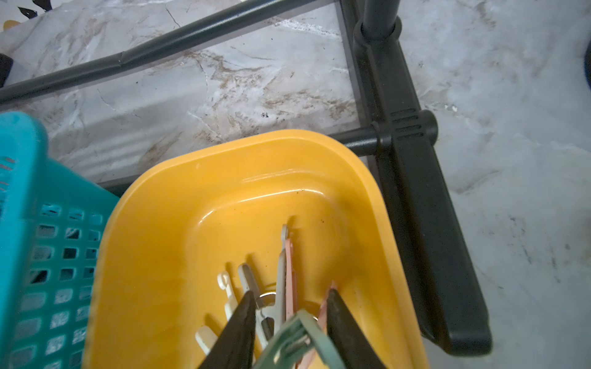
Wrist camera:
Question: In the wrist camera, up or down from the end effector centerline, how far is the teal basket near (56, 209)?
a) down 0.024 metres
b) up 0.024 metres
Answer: b) up 0.024 metres

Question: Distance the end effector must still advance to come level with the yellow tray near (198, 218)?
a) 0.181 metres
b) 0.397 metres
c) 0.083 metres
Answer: c) 0.083 metres

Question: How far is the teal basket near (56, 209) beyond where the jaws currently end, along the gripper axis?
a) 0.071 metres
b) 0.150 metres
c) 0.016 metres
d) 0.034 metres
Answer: d) 0.034 metres

